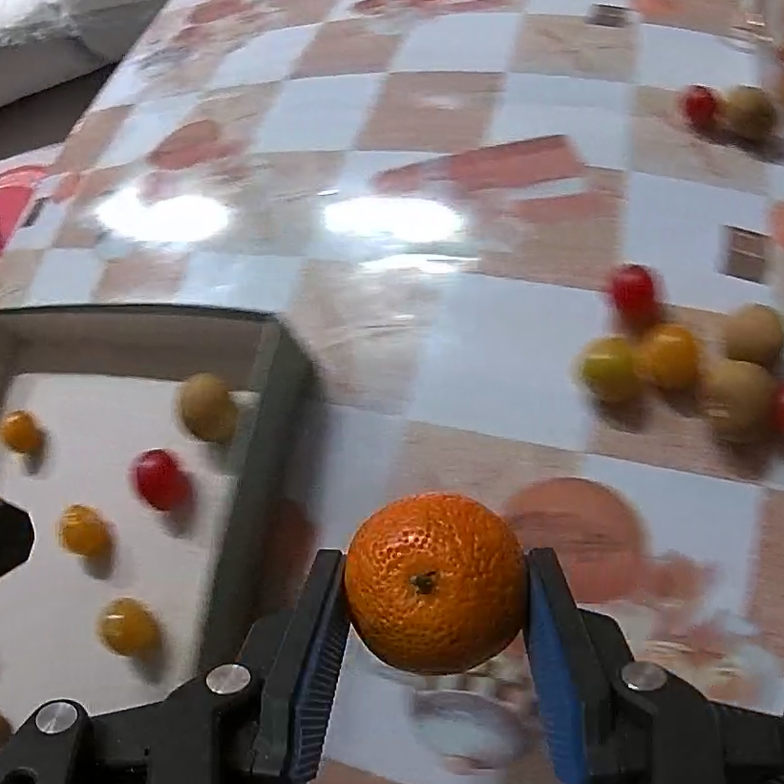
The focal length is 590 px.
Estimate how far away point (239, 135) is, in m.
0.29
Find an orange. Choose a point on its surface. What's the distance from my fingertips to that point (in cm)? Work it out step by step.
Where the fingertips would meet: at (437, 581), depth ~ 12.9 cm
Orange: at (434, 567), depth ~ 10.1 cm
Ahead = object depth - fingertip depth = 10.1 - 12.9 = -2.8 cm
Right of the fingertips ~ -0.1 cm
Down from the fingertips ~ -1.1 cm
Total distance = sqrt(ahead**2 + right**2 + down**2) = sqrt((-2.8)**2 + (-0.1)**2 + (-1.1)**2) = 3.0 cm
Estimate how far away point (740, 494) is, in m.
0.18
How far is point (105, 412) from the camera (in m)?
0.25
